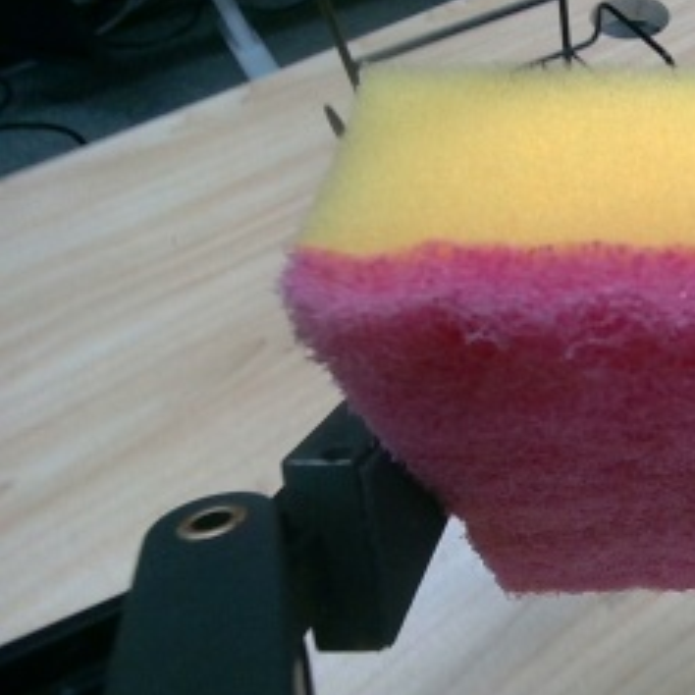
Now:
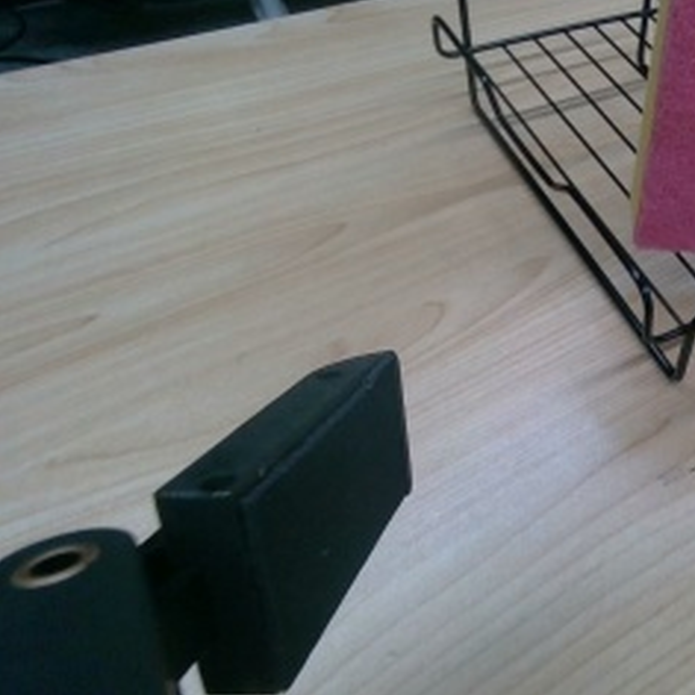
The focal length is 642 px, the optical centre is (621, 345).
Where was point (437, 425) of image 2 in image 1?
hidden
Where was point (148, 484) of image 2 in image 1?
hidden
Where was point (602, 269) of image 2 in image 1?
hidden
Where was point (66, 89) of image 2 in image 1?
out of view
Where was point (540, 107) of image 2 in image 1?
hidden
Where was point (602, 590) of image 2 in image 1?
out of view
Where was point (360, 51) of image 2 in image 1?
[277, 132]
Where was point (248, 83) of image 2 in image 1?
[163, 188]
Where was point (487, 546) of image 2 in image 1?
out of view
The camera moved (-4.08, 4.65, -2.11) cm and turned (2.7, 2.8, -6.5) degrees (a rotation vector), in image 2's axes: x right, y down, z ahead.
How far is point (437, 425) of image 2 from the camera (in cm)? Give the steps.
Match in image 1: hidden, so can't triangulate
Depth by eye ≈ 23.5 cm
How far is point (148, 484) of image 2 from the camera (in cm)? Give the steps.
Match in image 1: hidden, so can't triangulate
Depth by eye ≈ 21.1 cm
